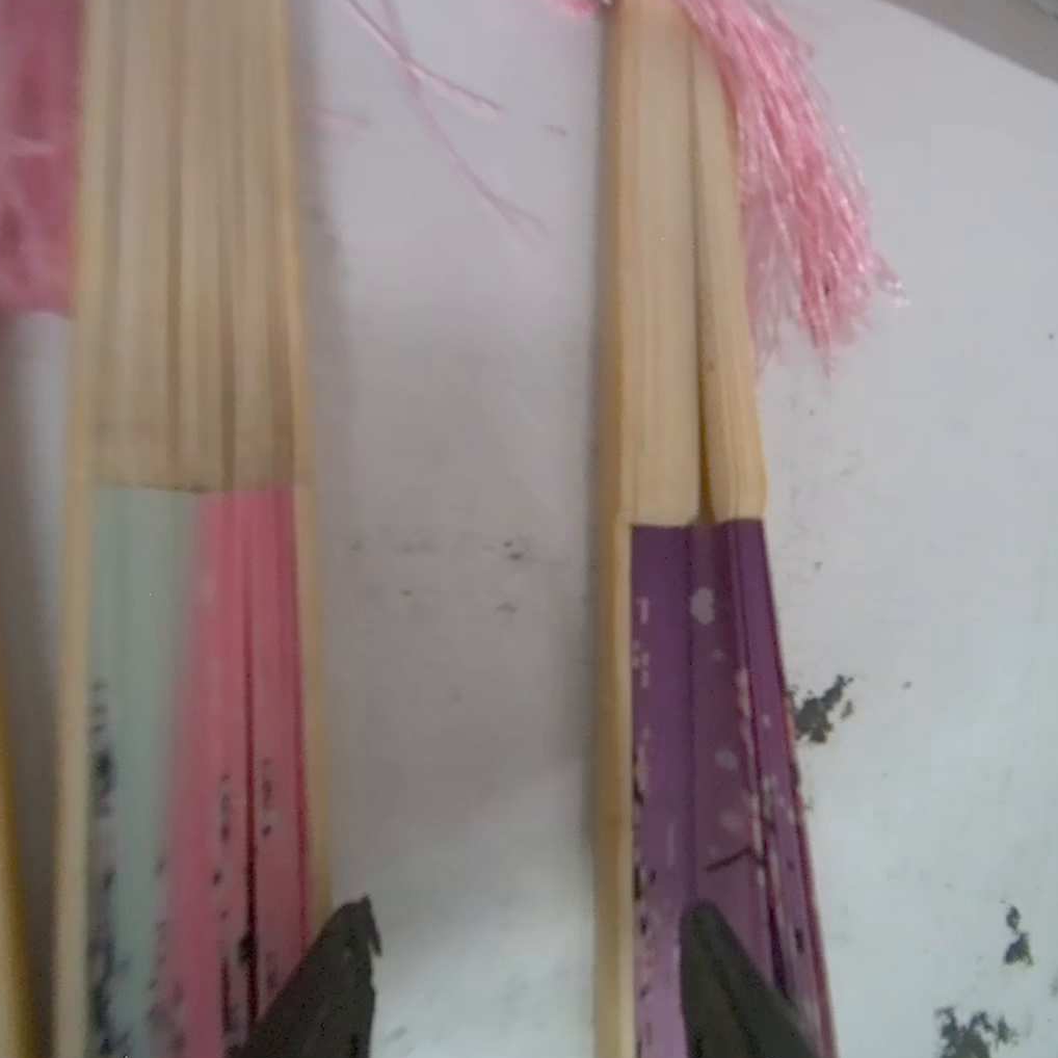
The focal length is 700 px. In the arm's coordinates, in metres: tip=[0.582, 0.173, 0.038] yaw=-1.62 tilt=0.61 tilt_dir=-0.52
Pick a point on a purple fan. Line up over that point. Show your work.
Purple fan: at (711, 736)
Where the gripper would land: (498, 891)
Error right in the picture ≈ 0.033 m
Error up in the picture ≈ 0.023 m
Picture right, in the arm's axes = (cos(yaw), sin(yaw)) = (cos(-1.62), sin(-1.62)) = (-0.049, -0.999)
Picture up, in the arm's axes = (-sin(yaw), cos(yaw)) = (0.999, -0.049)
Move = error right × picture right + error up × picture up = 0.033 × (-0.049, -0.999) + 0.023 × (0.999, -0.049) = (0.021, -0.034) m
Goal = tip + move = (0.582, 0.173) + (0.021, -0.034) = (0.603, 0.139) m
Distance to move = √(0.021² + (-0.034)²) = 0.040 m
Lined up to begin with (within 0.02 m)? 0.040 ≥ 0.02, so no
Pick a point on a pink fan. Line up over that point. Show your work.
Pink fan: at (226, 705)
Where the gripper would land: (498, 891)
Error right in the picture ≈ -0.041 m
Error up in the picture ≈ 0.030 m
Picture right, in the arm's axes = (cos(yaw), sin(yaw)) = (cos(-1.62), sin(-1.62)) = (-0.049, -0.999)
Picture up, in the arm's axes = (-sin(yaw), cos(yaw)) = (0.999, -0.049)
Move = error right × picture right + error up × picture up = -0.041 × (-0.049, -0.999) + 0.030 × (0.999, -0.049) = (0.032, 0.039) m
Goal = tip + move = (0.582, 0.173) + (0.032, 0.039) = (0.614, 0.212) m
Distance to move = √(0.032² + 0.039²) = 0.050 m
Lined up to begin with (within 0.02 m)? 0.050 ≥ 0.02, so no
